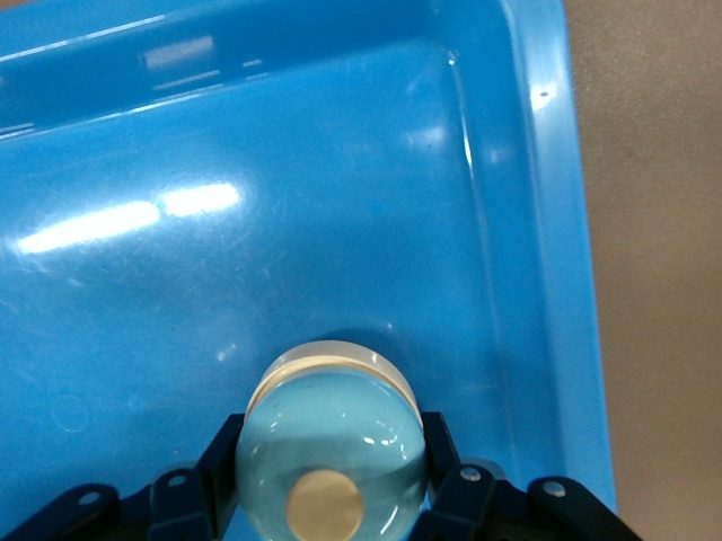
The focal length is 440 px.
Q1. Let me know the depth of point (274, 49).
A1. It's 13.5 centimeters away.

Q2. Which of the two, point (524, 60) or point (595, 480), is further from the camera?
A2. Point (595, 480) is more distant.

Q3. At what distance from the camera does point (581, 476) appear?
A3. I'd say 13.5 centimeters.

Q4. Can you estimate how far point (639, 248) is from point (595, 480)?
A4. roughly 7.8 centimeters

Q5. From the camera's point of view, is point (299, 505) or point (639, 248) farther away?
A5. It would be point (639, 248).

